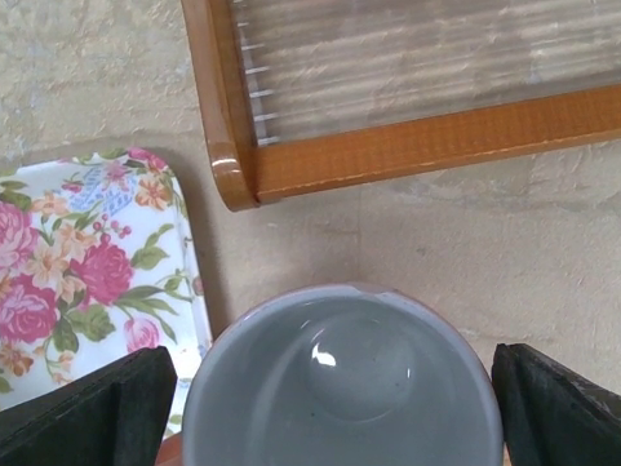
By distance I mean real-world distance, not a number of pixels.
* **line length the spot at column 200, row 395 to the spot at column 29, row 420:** 5 cm
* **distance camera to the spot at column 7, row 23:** 26 cm
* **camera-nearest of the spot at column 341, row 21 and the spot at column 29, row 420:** the spot at column 29, row 420
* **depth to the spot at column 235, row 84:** 23 cm
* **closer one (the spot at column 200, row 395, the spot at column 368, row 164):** the spot at column 200, row 395
